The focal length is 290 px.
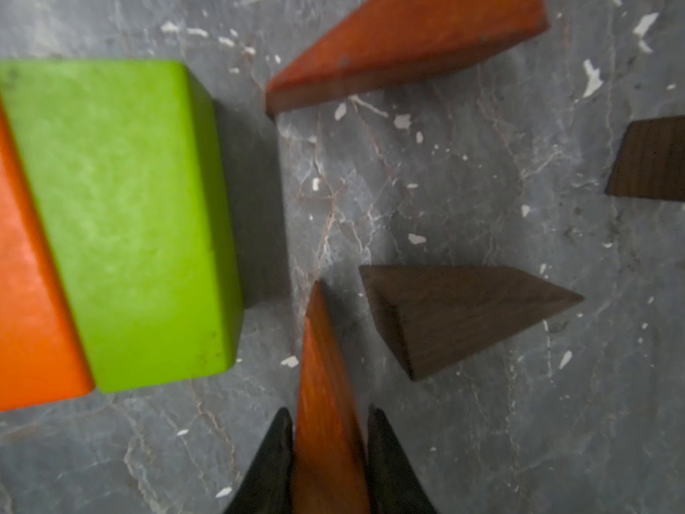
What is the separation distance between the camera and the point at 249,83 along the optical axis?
77 mm

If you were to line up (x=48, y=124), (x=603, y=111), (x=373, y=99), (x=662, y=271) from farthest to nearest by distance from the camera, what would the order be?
(x=662, y=271) > (x=603, y=111) > (x=373, y=99) > (x=48, y=124)

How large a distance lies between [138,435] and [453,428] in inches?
4.98

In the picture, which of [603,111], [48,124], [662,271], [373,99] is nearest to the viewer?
[48,124]

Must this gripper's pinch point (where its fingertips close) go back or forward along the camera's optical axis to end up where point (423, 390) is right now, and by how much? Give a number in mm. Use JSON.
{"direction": "forward", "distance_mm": 27}

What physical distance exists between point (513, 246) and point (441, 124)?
54 millimetres

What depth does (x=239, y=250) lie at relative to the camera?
0.287 feet

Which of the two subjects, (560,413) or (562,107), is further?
(560,413)

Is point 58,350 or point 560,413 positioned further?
point 560,413

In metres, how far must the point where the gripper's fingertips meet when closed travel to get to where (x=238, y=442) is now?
0.04

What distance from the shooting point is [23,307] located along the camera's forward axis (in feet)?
0.17

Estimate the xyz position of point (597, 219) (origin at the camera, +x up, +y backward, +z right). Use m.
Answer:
(0.014, -0.120, 0.104)

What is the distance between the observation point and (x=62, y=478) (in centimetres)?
9.4

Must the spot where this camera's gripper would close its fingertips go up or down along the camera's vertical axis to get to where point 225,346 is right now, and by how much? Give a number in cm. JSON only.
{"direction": "up", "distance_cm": 3.2}

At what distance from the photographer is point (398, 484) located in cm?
6.3

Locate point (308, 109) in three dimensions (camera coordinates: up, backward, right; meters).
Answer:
(0.039, -0.082, -0.010)

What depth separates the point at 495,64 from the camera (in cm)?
9.2

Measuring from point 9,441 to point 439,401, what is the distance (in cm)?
15.0

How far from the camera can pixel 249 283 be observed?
0.299 ft

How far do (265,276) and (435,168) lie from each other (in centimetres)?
6.5

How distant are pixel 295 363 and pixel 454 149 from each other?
88mm

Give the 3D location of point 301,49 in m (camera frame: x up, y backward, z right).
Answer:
(0.052, -0.078, -0.011)

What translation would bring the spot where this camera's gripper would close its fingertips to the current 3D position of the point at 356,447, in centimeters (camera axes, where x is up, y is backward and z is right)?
(0.5, 2.0, 0.5)

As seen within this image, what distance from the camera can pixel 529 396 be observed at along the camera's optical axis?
0.14 m

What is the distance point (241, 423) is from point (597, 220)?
158 mm

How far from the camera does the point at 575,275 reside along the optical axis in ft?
0.41

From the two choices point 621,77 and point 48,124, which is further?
point 621,77
